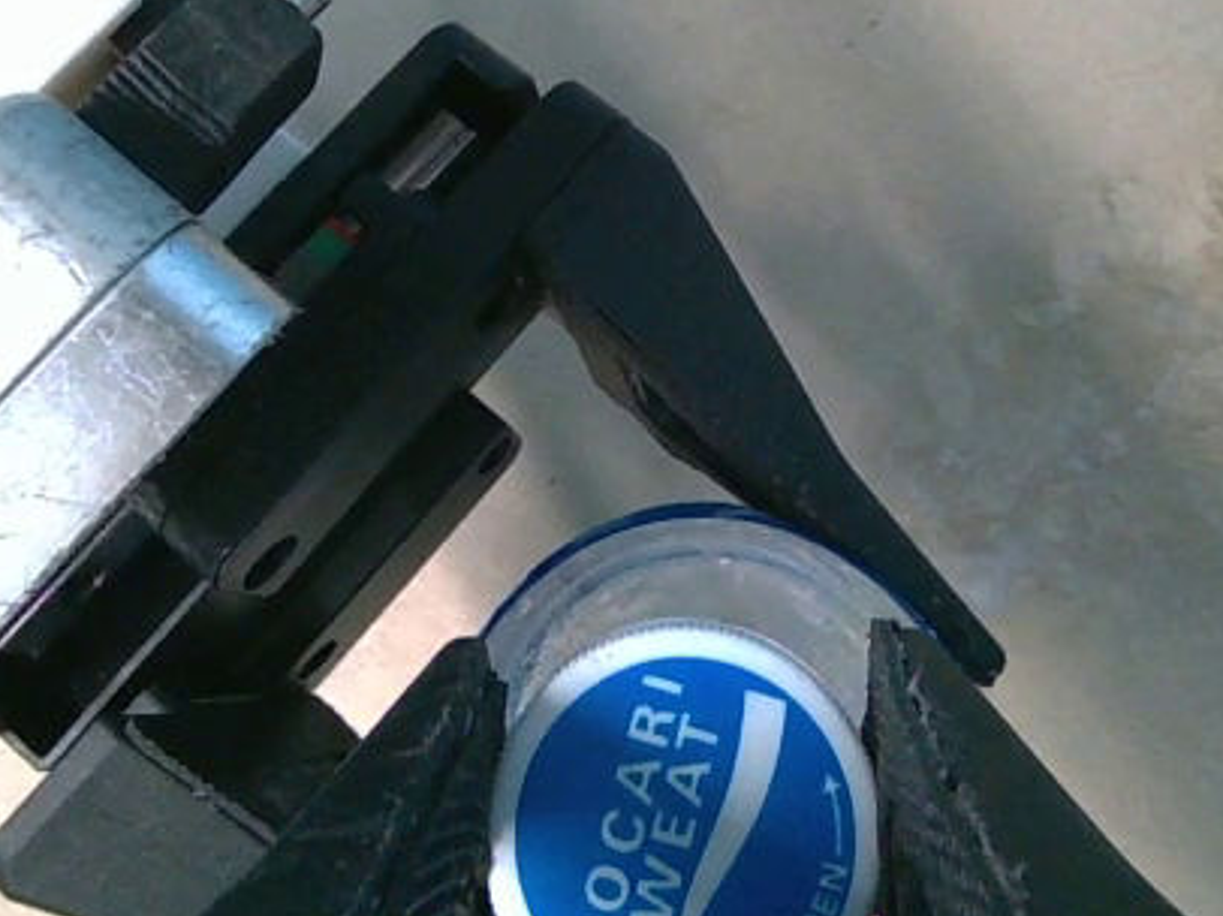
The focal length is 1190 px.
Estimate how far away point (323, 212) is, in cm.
13.8
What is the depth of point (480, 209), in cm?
13.6
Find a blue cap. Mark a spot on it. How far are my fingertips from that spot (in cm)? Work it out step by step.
Where the fingertips would meet: at (690, 696), depth ≈ 9.6 cm
Blue cap: at (682, 812), depth ≈ 8.3 cm
Forward = object depth - fingertip depth = 8.3 - 9.6 = -1.3 cm
Right of the fingertips ≈ -0.1 cm
Down from the fingertips ≈ 0.4 cm
Total distance = sqrt(forward^2 + right^2 + down^2) = sqrt((-1.3)^2 + (-0.1)^2 + 0.4^2) = 1.4 cm
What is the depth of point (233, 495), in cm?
12.8
